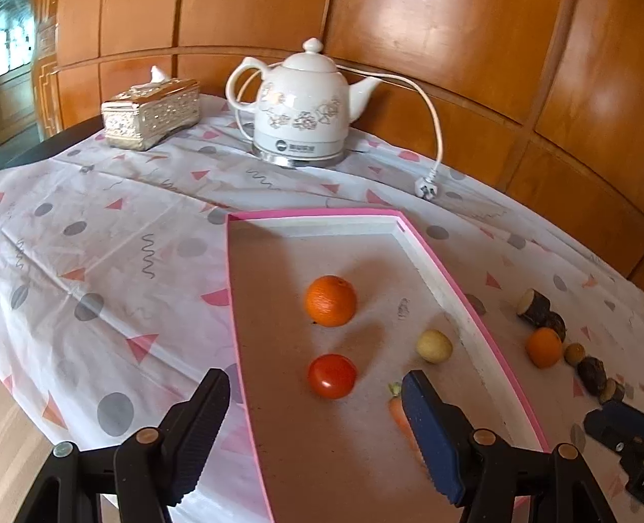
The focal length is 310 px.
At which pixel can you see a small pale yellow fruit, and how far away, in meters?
(435, 345), 0.210 meters

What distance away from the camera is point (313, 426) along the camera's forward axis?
170 millimetres

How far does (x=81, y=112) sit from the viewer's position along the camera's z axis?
2.539 ft

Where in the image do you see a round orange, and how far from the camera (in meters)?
[331, 300], 0.210 meters

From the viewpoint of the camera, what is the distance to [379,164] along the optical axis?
49.7 centimetres

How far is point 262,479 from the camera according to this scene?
11.8cm

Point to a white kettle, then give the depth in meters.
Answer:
(298, 103), 0.383 meters

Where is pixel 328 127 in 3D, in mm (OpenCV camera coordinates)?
(9, -190, 412)

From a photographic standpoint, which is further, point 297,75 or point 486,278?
point 297,75

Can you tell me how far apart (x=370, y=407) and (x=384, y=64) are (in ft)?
1.680

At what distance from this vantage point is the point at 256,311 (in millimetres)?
230

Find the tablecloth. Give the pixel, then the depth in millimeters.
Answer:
(80, 263), 235 millimeters

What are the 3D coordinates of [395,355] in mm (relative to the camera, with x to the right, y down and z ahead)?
(55, 70, 221)

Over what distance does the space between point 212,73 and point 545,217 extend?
0.740 meters

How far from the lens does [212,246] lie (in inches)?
11.18

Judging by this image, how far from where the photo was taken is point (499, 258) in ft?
1.188

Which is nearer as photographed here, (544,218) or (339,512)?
(339,512)

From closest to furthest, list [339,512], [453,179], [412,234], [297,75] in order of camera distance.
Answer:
[339,512] → [412,234] → [297,75] → [453,179]

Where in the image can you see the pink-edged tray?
[236,324]

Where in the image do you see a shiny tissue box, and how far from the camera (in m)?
(151,112), 0.420 m

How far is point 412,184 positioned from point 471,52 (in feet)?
0.846

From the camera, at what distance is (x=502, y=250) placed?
371mm

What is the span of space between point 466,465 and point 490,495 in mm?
14
